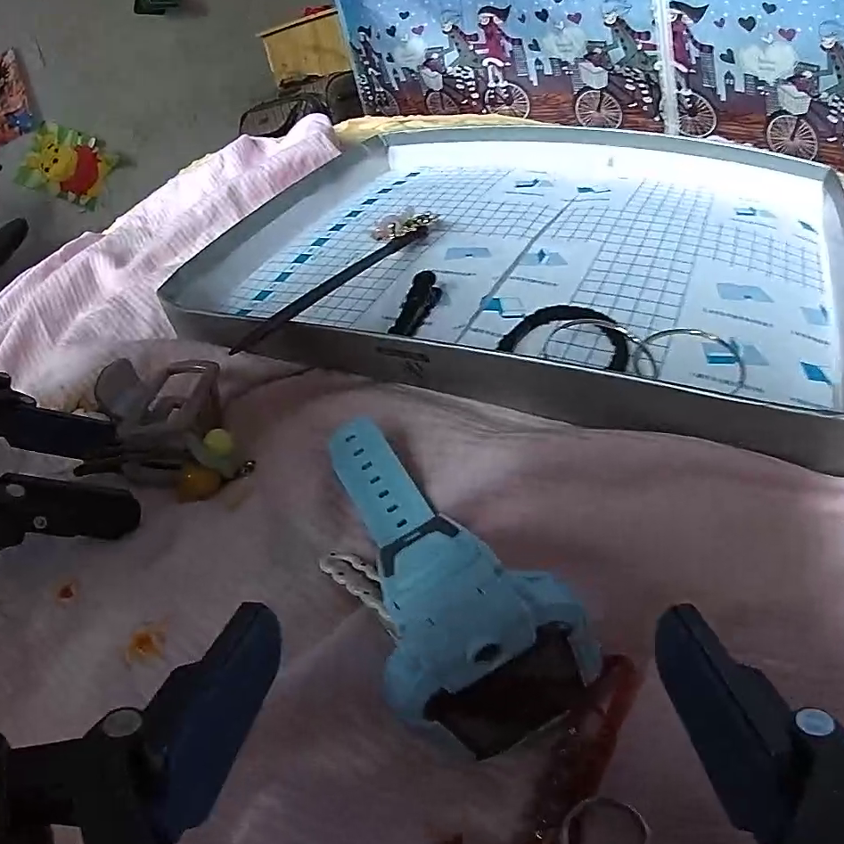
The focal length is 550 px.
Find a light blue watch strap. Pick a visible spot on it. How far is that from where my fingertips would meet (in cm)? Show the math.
Where the fingertips would meet: at (472, 615), depth ≈ 12.9 cm
Light blue watch strap: at (389, 504), depth ≈ 16.7 cm
Ahead = object depth - fingertip depth = 16.7 - 12.9 = 3.8 cm
Right of the fingertips ≈ -2.5 cm
Down from the fingertips ≈ -2.4 cm
Distance = √(ahead² + right² + down²) = √(3.8² + (-2.5)² + (-2.4)²) = 5.1 cm
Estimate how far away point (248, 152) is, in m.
0.43
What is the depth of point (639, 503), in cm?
15.8
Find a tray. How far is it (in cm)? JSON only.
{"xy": [652, 231], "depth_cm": 27.0}
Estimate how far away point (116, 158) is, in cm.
153.9
